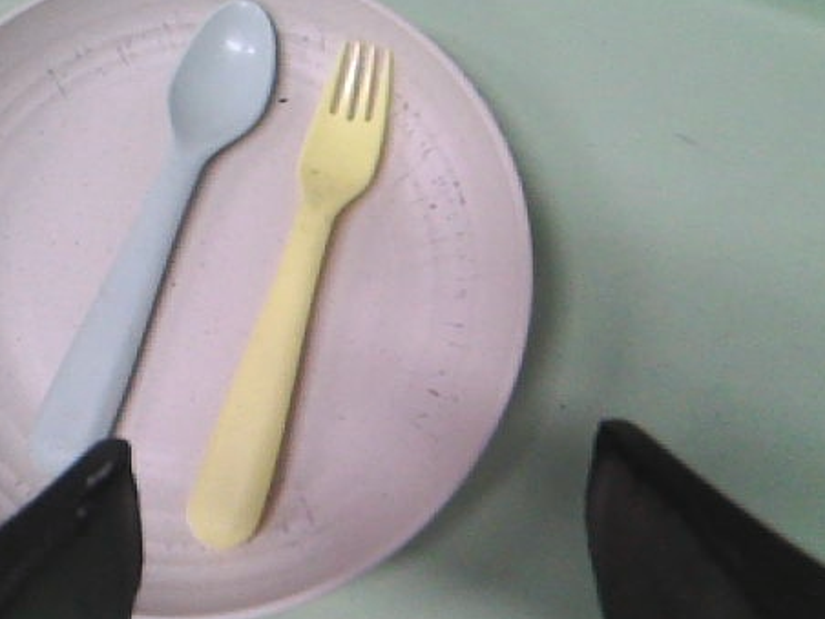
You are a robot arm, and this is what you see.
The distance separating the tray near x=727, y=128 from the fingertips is 9.1 inches.
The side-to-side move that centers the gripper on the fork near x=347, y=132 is 0.3 inches to the left.
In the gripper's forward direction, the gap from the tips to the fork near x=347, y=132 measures 7.3 inches.
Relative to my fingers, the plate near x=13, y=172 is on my left.
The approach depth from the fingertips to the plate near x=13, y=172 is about 7.1 inches.
